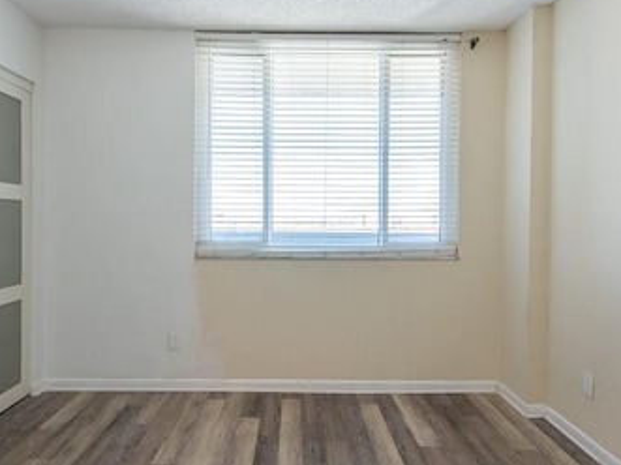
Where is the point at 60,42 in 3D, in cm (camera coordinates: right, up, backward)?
(-171, 130, -328)

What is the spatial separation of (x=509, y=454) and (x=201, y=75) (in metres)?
2.93

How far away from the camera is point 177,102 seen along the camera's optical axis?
10.9 ft

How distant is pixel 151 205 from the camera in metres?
3.33

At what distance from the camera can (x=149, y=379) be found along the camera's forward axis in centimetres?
337

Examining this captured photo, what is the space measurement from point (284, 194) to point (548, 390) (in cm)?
206

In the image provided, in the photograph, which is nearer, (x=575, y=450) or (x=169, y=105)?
(x=575, y=450)

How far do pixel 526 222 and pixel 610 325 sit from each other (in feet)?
2.68

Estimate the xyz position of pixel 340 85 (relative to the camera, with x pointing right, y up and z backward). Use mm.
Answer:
(199, 1019, -3379)

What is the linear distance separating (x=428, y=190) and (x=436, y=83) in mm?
741

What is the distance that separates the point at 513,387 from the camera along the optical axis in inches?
128

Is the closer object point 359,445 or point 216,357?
point 359,445

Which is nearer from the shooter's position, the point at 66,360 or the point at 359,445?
the point at 359,445

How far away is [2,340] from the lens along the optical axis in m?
2.96

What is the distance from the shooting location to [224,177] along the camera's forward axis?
337cm

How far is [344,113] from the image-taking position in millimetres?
3391

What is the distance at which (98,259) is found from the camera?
3.33 m

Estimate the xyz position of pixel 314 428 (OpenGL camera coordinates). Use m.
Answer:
(0.01, -1.12, -2.84)

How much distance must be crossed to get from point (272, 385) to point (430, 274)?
1331 millimetres

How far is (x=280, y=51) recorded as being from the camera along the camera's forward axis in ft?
11.0

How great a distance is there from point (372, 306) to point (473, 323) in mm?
712
